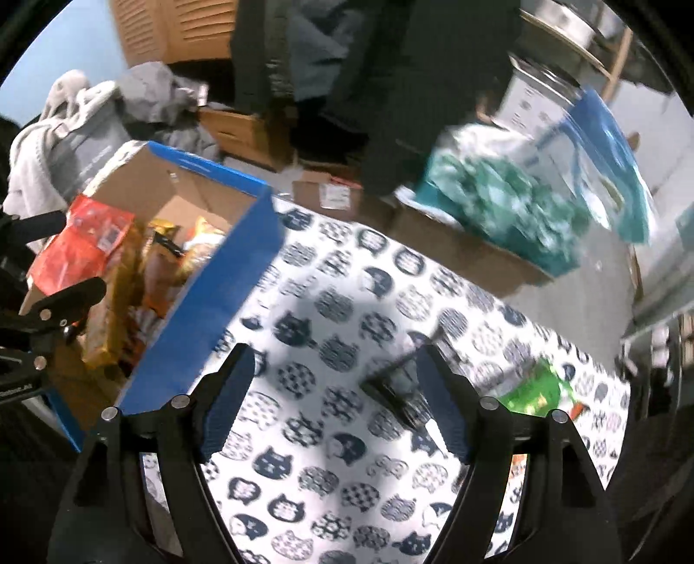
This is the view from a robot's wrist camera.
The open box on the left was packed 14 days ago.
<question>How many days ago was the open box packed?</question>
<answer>It was packed 14 days ago.</answer>
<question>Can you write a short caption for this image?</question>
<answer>A gripper's view of a cluttered room and a table with scattered packets.</answer>
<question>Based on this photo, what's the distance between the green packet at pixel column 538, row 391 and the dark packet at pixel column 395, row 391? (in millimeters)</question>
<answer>About 147 mm apart.</answer>
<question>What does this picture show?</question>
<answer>A black gripper is held over a table with a patterned black-and-white cloth, with an open box of packets on the left and a few more packets on the right, in a cluttered room.</answer>
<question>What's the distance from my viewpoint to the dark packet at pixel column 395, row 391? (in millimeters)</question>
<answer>Around 237 mm.</answer>
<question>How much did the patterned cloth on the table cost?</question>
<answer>The photo doesn't show what the cloth cost, so I can't tell.</answer>
